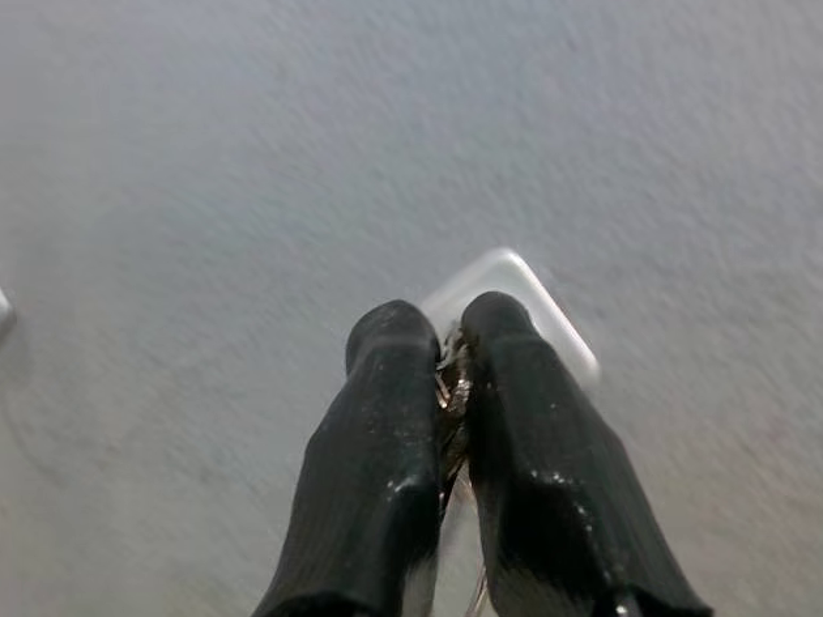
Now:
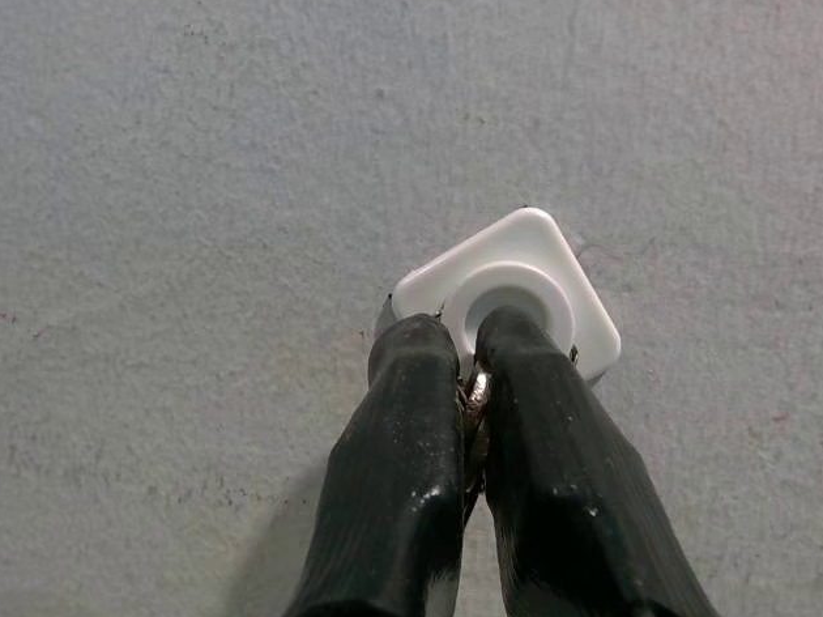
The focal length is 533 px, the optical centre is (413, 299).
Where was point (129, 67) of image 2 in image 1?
[213, 177]
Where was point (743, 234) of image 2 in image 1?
[707, 256]
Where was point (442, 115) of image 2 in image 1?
[426, 182]
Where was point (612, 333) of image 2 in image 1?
[590, 359]
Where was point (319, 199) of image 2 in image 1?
[344, 259]
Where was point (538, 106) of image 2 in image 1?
[501, 164]
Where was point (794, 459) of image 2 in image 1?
[795, 477]
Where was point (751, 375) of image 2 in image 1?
[735, 392]
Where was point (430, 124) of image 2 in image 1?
[418, 191]
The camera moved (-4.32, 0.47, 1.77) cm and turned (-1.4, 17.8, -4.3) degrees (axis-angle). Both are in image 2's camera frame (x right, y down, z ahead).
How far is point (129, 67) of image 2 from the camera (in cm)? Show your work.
Same point in image 1: (213, 177)
Lens distortion: small
With the camera's turn undone = (213, 177) rotated by (1.4, -17.8, 4.3) degrees = (2, 114)
Parallax in x = 2 − 129 = -127 px
Pixels from centre = 2 − 413 = -411 px
Depth = (focal length × move right − pixels from centre × move ahead) ÷ parallax = (533 × (-4.32) − (-411) × 1.77) ÷ (-127) = (-2302.56 − (-727.47)) ÷ (-127) = -1575.09 ÷ (-127) = 12.4 cm
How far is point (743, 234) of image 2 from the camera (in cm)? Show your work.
Same point in image 1: (707, 256)
Lens distortion: small
With the camera's turn undone = (707, 256) rotated by (1.4, -17.8, 4.3) degrees = (520, 262)
Parallax in x = 520 − 743 = -223 px
Pixels from centre = 520 − 413 = 107 px
Depth = (focal length × move right − pixels from centre × move ahead) ÷ parallax = (533 × (-4.32) − 107 × 1.77) ÷ (-223) = (-2302.56 − 189.39) ÷ (-223) = -2491.95 ÷ (-223) = 11.2 cm
